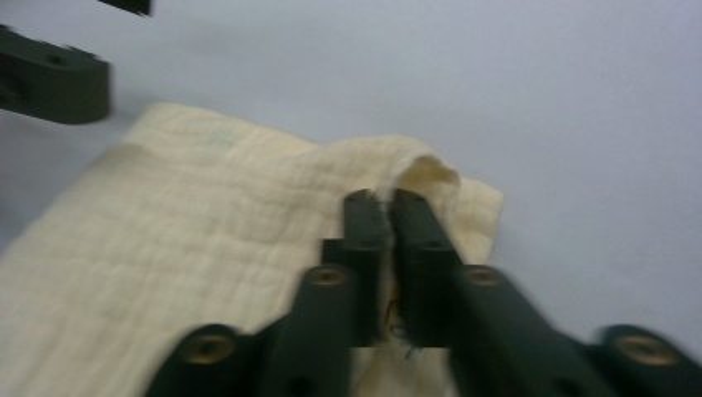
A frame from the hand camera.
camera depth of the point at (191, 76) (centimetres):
20
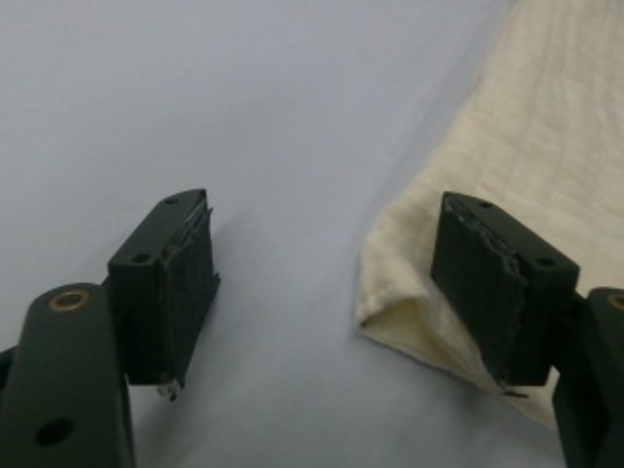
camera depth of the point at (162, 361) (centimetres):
7
